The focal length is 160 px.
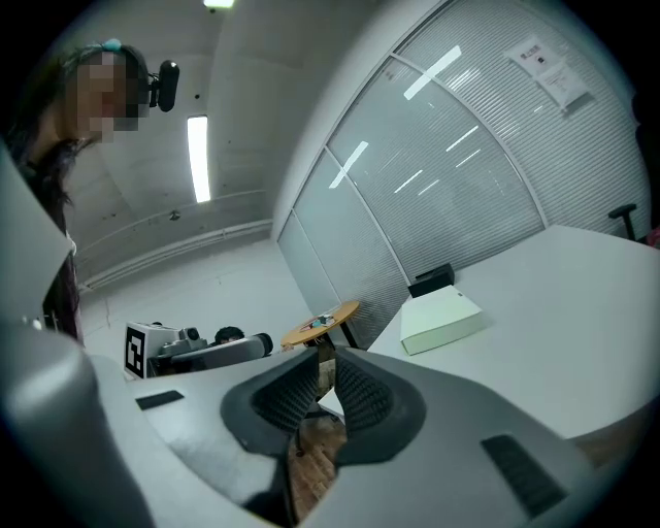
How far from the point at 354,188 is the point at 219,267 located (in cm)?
266.6

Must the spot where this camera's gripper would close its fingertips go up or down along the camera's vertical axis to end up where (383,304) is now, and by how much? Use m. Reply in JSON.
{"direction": "down", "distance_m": 0.335}

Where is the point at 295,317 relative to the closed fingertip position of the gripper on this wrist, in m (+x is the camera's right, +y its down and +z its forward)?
(-0.636, 0.850, 2.592)

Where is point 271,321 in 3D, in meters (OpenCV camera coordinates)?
(-1.037, 0.946, 2.542)

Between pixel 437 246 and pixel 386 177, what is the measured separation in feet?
2.156

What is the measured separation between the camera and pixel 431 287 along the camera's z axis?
0.754 m

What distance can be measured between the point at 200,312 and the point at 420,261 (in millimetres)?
3215

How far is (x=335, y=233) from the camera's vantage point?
172.7 centimetres

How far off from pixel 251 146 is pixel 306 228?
1668 millimetres

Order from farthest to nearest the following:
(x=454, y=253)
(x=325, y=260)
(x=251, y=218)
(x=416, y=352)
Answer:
(x=251, y=218), (x=325, y=260), (x=454, y=253), (x=416, y=352)

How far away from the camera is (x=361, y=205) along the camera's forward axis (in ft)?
4.441

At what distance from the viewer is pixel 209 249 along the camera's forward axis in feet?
8.358

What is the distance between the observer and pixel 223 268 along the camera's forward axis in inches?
99.69

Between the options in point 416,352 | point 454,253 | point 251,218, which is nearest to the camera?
point 416,352

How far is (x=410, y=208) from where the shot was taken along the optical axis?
1.039 meters

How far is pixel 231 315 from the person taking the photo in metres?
2.337

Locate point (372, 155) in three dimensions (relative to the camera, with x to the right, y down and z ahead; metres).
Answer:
(0.341, -0.916, 1.089)

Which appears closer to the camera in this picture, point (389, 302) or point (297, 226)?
point (389, 302)

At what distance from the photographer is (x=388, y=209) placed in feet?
3.868

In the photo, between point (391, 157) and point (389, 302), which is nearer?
point (391, 157)

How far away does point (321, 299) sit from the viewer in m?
2.393

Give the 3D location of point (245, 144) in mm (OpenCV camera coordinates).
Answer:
(-1323, -1904, 1871)

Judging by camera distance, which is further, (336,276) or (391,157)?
(336,276)

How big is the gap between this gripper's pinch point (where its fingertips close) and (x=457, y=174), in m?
1.180

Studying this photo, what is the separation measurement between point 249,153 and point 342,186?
1903mm

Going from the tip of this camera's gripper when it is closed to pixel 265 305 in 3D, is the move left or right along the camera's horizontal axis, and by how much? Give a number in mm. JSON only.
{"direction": "left", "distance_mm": 1152}

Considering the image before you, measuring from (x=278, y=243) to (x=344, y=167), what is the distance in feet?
6.799
